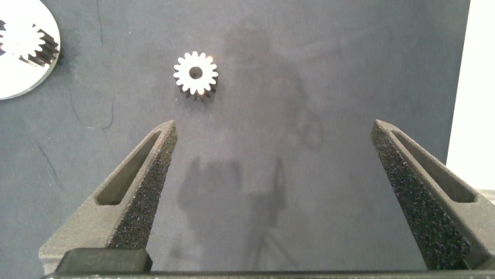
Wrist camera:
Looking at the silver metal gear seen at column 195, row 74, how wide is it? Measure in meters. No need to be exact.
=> 0.05 m
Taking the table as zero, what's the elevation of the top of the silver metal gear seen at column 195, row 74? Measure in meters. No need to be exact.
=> 0.03 m
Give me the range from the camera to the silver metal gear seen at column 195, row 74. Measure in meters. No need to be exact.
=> 0.30 m
